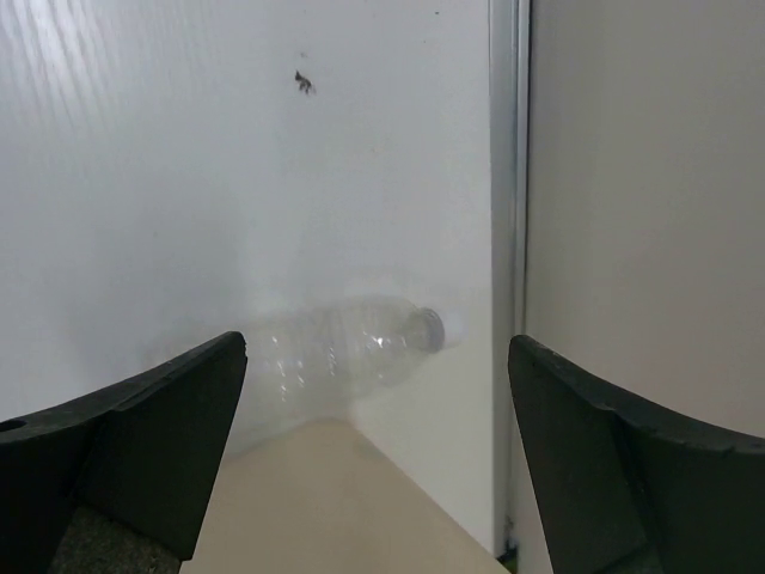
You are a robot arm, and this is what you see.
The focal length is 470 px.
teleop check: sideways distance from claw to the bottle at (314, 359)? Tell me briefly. From here, 5.0 cm left.
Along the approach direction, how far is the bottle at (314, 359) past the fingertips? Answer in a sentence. The bottle at (314, 359) is 9.1 cm ahead.
